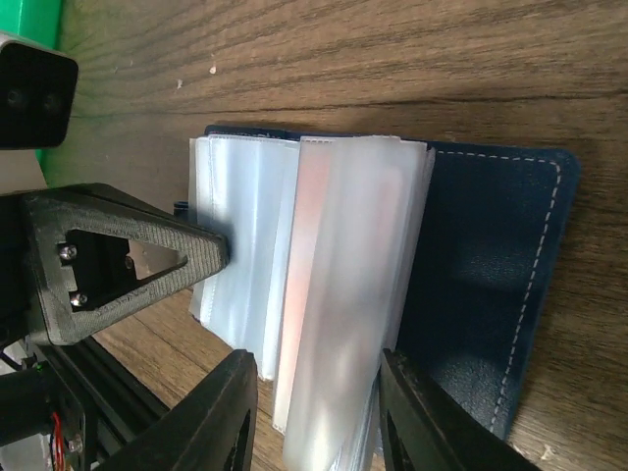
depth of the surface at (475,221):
4.1 inches
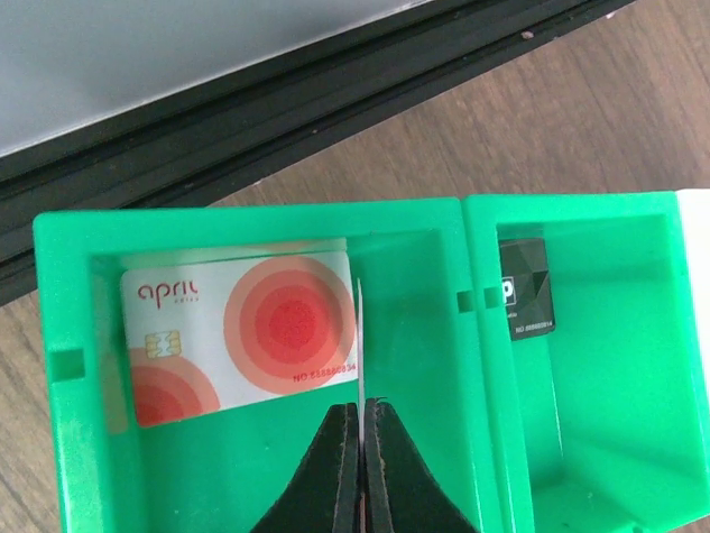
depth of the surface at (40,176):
8.1 inches
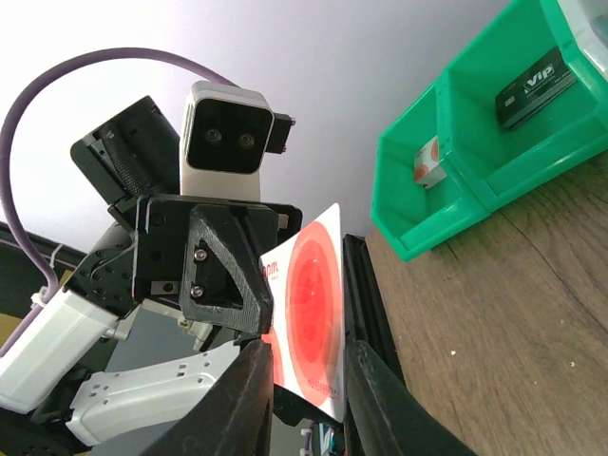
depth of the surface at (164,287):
8.8 inches
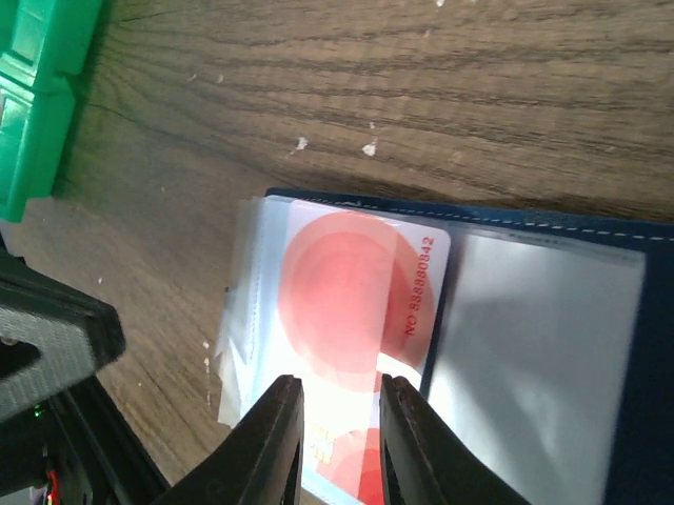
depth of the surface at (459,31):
4.6 inches
